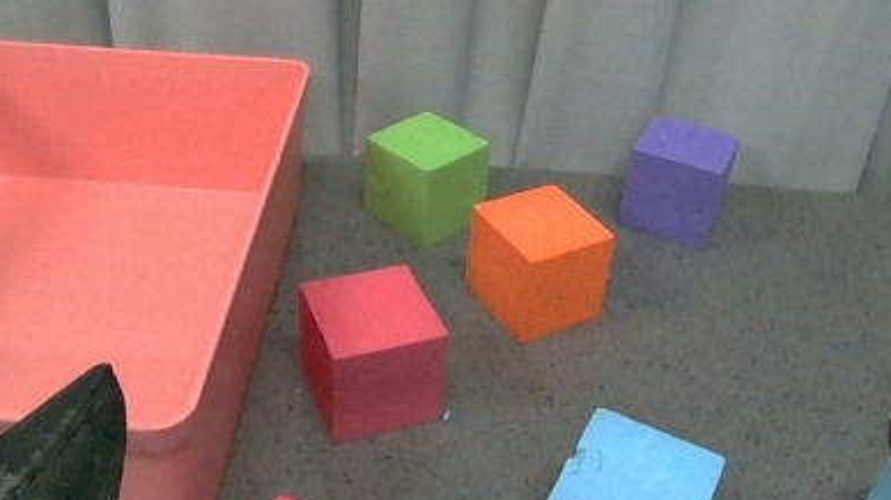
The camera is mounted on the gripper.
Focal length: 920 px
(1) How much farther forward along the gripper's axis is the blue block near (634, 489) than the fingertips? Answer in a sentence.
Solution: The approach depth from the fingertips to the blue block near (634, 489) is about 0.191 meters.
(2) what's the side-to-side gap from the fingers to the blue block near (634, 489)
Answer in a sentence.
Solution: In the left-right direction, the blue block near (634, 489) is displaced from the claw by 0.079 meters right.
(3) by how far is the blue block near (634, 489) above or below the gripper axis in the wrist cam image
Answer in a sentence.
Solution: In the eye-in-hand camera, the up/down gap between the gripper's aim and the blue block near (634, 489) is 0.209 meters down.
